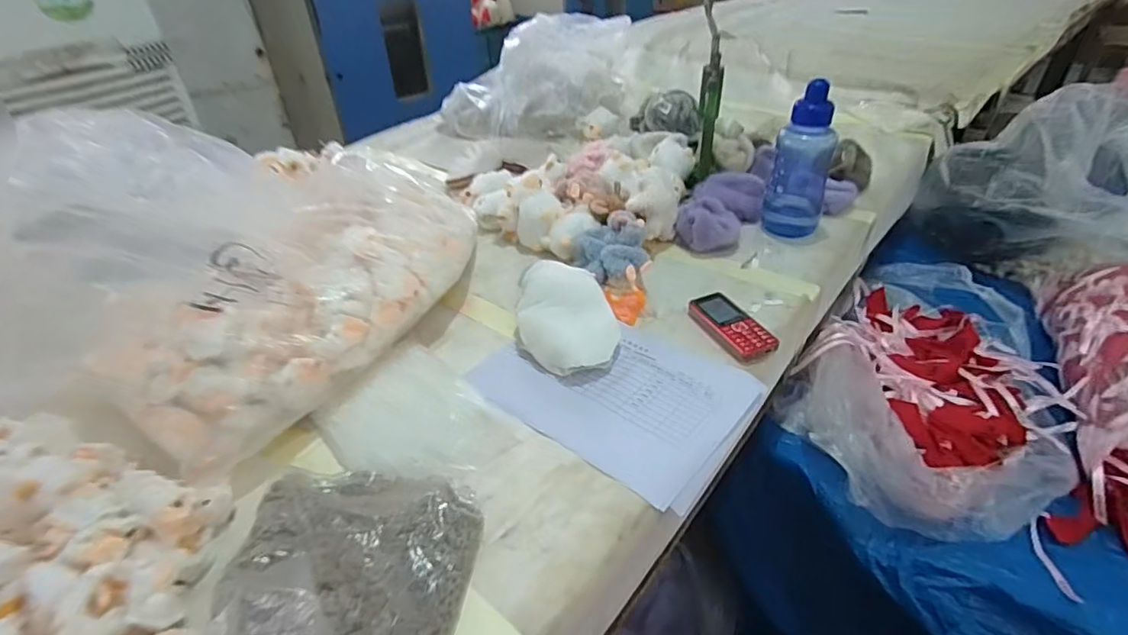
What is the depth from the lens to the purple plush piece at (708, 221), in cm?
92.3
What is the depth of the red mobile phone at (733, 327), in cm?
72.8
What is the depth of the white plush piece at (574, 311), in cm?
73.0
